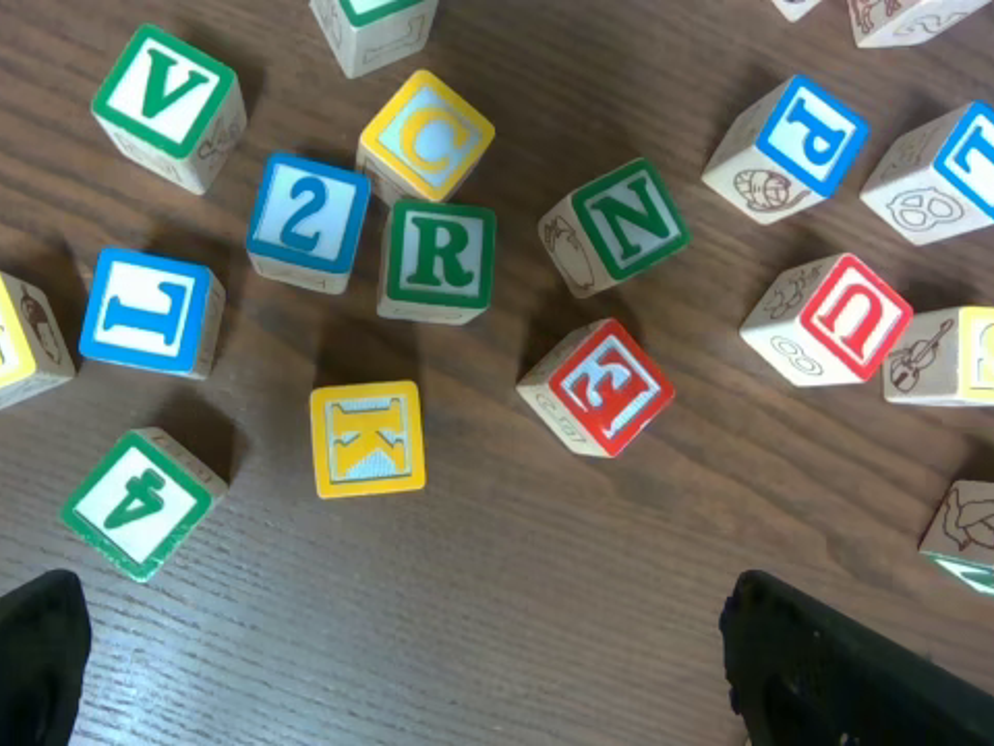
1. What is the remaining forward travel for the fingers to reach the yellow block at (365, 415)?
90 mm forward.
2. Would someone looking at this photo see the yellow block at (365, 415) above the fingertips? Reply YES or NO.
YES.
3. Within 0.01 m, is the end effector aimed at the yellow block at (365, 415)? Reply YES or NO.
NO
